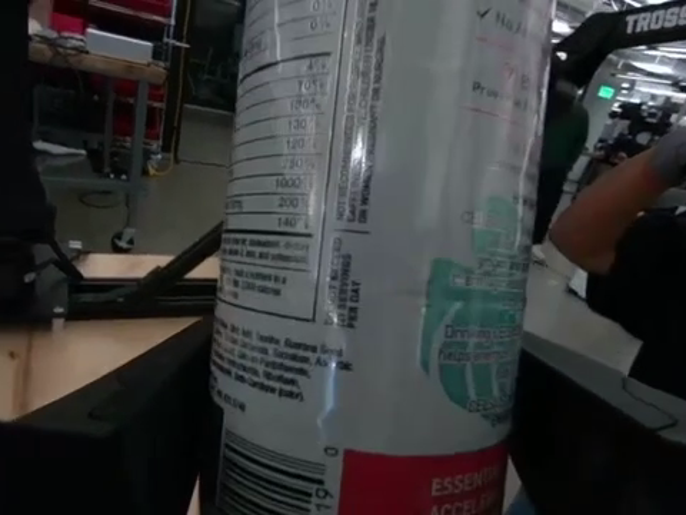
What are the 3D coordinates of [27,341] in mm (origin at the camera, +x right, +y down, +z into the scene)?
(-342, 91, 480)

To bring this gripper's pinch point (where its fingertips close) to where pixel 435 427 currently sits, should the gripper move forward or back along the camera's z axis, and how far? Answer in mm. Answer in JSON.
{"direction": "back", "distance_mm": 37}

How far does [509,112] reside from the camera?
78 millimetres

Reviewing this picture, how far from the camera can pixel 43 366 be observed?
0.45 metres

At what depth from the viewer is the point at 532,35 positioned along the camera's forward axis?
8.1 centimetres

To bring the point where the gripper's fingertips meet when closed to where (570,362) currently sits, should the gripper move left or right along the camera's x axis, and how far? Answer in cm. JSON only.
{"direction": "right", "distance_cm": 3.5}

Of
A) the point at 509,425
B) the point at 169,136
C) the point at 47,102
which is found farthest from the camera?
the point at 169,136

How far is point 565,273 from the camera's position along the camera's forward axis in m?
4.30

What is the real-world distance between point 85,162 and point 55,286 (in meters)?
2.97

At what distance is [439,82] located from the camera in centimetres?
7.3

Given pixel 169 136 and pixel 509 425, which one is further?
pixel 169 136

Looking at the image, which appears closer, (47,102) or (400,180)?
(400,180)

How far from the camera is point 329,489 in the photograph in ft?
0.23

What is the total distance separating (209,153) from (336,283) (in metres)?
4.89

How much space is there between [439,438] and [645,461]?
2.7 centimetres

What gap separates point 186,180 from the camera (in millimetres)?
3898

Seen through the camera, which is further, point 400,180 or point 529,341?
point 529,341

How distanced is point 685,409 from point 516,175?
0.138ft

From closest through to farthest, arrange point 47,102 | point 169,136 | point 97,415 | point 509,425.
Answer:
point 97,415
point 509,425
point 47,102
point 169,136

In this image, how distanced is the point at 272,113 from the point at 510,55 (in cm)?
4.1

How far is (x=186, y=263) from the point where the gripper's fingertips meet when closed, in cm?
50.5

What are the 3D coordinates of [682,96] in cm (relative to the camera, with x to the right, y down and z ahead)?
(308.1, -146.1, 433.4)

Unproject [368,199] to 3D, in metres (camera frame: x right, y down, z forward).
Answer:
(0.004, -0.009, 0.073)

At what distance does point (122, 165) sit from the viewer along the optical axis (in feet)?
10.17

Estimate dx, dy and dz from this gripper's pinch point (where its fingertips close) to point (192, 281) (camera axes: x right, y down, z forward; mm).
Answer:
(-221, 14, 541)

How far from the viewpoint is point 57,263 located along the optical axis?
541 millimetres
